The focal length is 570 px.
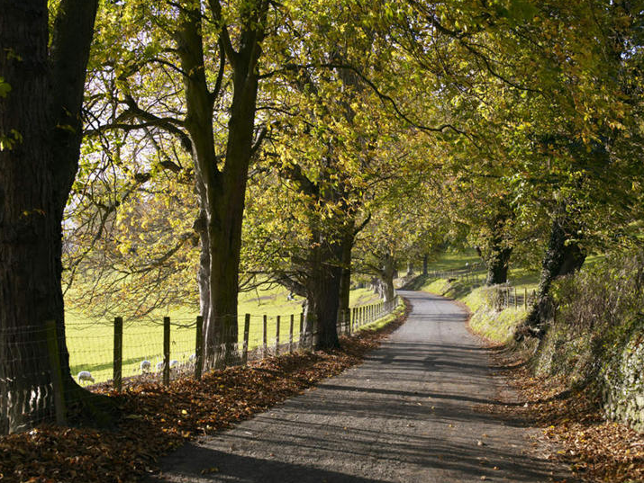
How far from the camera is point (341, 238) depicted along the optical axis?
19149 mm

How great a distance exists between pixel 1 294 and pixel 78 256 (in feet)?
26.3

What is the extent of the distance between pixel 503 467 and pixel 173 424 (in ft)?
14.5

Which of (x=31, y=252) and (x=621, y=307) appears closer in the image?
(x=31, y=252)

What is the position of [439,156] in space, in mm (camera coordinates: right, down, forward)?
(3420, -2450, 16334)

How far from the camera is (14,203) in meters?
6.49

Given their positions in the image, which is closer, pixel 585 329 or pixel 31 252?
pixel 31 252

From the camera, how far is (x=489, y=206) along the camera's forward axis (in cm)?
2348

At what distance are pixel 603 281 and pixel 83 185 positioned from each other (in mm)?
10703

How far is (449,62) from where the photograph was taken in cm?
1089

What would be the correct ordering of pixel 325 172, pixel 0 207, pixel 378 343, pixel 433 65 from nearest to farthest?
pixel 0 207, pixel 433 65, pixel 325 172, pixel 378 343

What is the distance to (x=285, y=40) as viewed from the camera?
12456mm

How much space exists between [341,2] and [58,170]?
5.46 m

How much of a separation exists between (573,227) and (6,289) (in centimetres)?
1292

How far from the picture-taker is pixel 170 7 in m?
11.3

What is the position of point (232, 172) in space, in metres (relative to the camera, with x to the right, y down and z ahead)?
(-1.94, -1.51, 12.38)

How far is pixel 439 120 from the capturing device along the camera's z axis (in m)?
19.5

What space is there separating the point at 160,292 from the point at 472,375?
34.9ft

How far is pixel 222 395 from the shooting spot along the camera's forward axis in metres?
9.98

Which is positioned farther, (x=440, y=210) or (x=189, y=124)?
(x=440, y=210)

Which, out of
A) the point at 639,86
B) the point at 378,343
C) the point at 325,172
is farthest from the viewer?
the point at 378,343

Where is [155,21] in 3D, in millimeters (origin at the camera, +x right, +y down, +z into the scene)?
(-2966, -3930, 10222)

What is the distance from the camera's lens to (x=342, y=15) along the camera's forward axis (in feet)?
35.2
